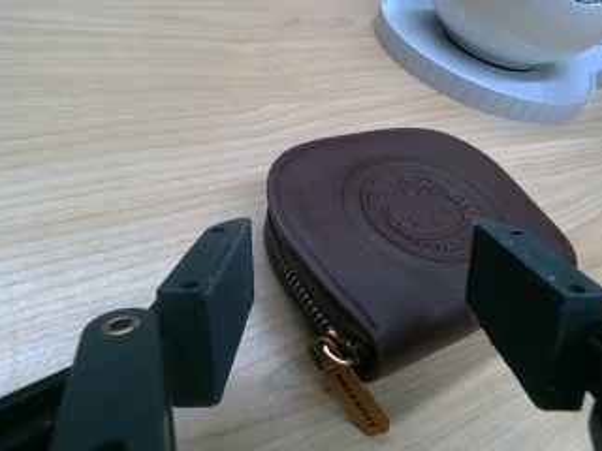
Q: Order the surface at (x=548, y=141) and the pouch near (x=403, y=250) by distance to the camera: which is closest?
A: the pouch near (x=403, y=250)
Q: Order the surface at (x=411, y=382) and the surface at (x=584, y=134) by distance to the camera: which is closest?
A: the surface at (x=411, y=382)
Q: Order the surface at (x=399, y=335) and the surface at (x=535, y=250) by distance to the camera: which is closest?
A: the surface at (x=535, y=250)
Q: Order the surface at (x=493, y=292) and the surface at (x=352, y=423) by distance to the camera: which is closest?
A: the surface at (x=493, y=292)
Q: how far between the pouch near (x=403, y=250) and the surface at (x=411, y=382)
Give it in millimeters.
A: 44mm
